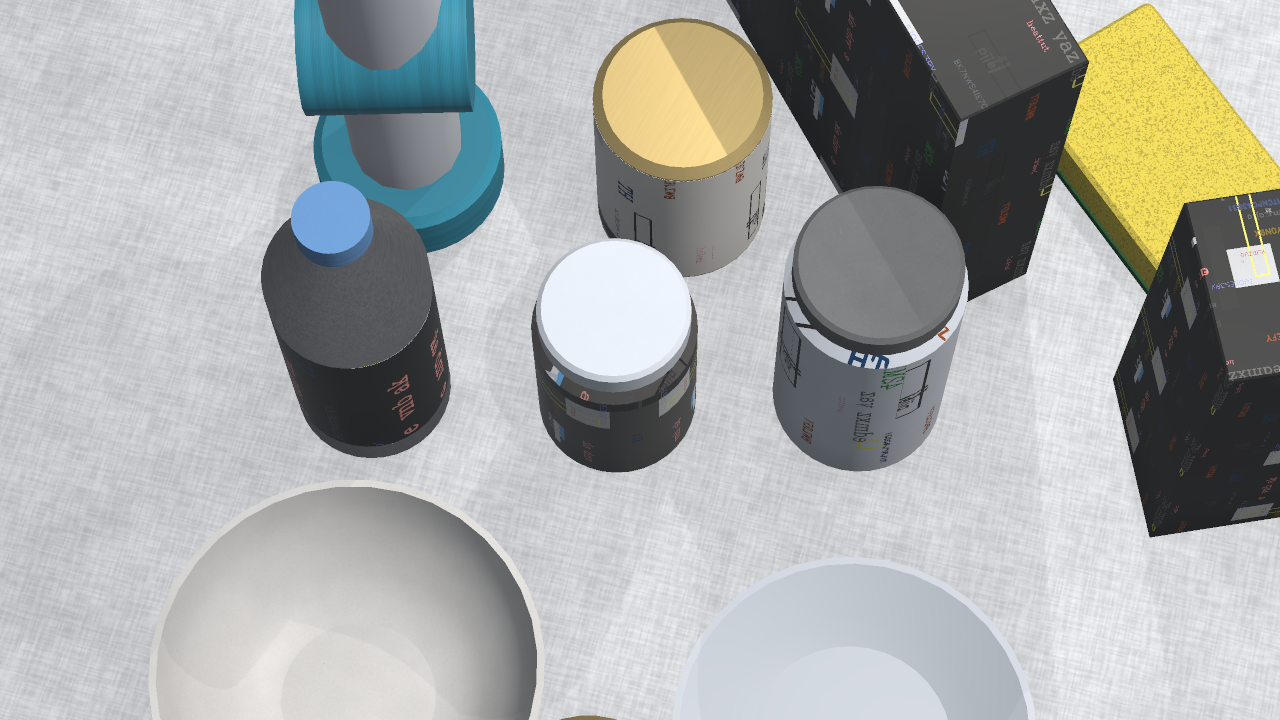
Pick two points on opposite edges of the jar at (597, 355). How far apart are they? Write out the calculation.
True size: about 6.5 cm
Edge pixels: (534, 355), (696, 355)
Size in pixels = 696 - 534 = 162 px
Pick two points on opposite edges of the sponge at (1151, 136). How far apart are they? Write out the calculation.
True size: about 7.9 cm
Edge pixels: (1074, 197), (1216, 86)
Size in pixels = sqrt((1216 - 1074)^2 + (197 - 86)^2) = 180 px
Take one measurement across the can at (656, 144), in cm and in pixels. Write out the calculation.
True size: about 7.2 cm
Edge pixels: (595, 140), (768, 153)
Size in pixels = sqrt((768 - 595)^2 + (153 - 140)^2) = 173 px
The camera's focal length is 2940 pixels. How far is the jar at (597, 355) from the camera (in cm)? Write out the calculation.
Distance from the camera = focal length * true size / size in pixels = 2940 * 6.5 / 162 = 118.0 cm
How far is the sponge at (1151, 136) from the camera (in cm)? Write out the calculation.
Distance from the camera = focal length * true size / size in pixels = 2940 * 7.9 / 180 = 129.0 cm
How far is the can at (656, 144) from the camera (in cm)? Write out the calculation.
Distance from the camera = focal length * true size / size in pixels = 2940 * 7.2 / 173 = 122.4 cm
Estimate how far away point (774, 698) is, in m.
1.221
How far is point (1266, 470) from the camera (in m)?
1.184
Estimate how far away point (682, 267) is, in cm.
127.8
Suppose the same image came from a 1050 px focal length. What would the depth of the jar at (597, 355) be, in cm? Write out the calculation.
Distance from the camera = focal length * true size / size in pixels = 1050 * 6.5 / 162 = 42.1 cm
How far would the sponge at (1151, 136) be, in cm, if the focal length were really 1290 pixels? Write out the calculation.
Distance from the camera = focal length * true size / size in pixels = 1290 * 7.9 / 180 = 56.6 cm
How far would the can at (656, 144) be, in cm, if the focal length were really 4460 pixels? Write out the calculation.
Distance from the camera = focal length * true size / size in pixels = 4460 * 7.2 / 173 = 185.6 cm
